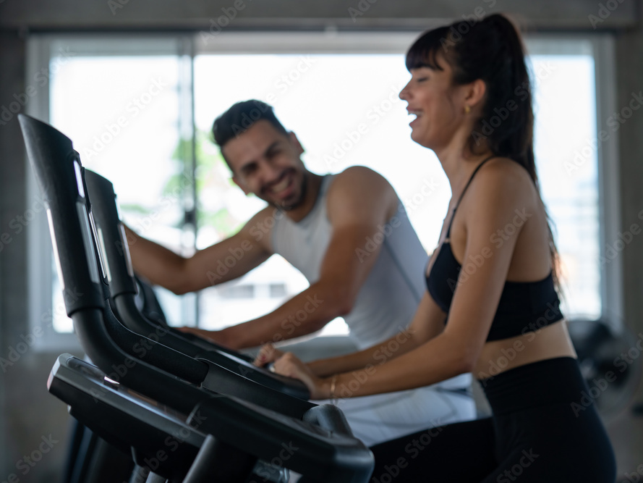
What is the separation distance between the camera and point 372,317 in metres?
1.61

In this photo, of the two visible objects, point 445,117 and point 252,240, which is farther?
point 252,240

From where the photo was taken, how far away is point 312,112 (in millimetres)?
3605

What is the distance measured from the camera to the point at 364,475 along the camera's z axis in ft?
1.65

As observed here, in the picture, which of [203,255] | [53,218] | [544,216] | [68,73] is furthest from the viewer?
[68,73]

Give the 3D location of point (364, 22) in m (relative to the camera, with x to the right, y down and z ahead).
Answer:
(0.25, -1.26, 3.52)

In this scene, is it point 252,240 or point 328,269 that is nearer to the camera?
point 328,269

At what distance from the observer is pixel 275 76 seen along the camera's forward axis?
3607mm

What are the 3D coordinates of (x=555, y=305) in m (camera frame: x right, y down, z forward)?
(0.43, 0.12, 1.14)

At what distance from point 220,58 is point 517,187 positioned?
2852 mm

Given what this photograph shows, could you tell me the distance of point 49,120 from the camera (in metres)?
3.51

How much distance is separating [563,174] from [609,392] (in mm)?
1318

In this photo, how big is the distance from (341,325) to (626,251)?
5.75ft

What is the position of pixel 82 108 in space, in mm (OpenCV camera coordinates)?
(-1388, -767, 3545)

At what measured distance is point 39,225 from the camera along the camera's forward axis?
11.4ft

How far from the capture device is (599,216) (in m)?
3.73

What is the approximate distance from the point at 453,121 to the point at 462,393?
2.16 ft

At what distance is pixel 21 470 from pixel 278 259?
1.83 metres

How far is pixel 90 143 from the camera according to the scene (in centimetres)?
354

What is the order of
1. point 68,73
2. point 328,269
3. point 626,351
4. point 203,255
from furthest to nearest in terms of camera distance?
point 68,73
point 626,351
point 203,255
point 328,269

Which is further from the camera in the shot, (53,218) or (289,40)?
(289,40)

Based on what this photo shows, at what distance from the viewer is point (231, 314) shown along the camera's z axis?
3555 mm

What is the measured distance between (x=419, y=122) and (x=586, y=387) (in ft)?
1.98
